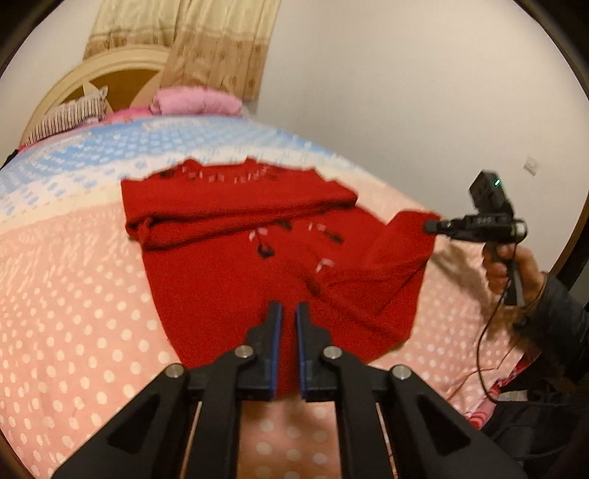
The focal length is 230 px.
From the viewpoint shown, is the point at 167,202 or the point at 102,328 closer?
the point at 102,328

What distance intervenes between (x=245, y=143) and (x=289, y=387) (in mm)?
641

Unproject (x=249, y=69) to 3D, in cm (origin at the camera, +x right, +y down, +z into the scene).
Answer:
(-29.3, -137.1, 127.4)

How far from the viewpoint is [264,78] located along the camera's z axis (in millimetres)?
1423

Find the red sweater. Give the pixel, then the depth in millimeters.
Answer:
(228, 279), 193 millimeters

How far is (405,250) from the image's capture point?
0.926 feet

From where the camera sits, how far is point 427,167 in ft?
3.259

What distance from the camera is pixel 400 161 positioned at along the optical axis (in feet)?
3.702

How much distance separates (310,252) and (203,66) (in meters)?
1.622

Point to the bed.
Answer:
(74, 294)

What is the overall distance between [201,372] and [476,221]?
33.3 centimetres

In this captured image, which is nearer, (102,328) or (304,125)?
(102,328)

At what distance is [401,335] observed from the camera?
0.173 m

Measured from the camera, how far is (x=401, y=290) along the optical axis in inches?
9.04

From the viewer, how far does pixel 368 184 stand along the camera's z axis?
22.26 inches

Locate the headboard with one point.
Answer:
(110,77)

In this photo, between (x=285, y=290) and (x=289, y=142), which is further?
(x=289, y=142)

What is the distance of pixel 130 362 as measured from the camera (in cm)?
11.3

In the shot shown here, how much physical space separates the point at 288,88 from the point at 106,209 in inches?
74.90

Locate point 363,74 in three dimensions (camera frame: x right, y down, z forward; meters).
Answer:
(0.493, -1.157, 1.088)
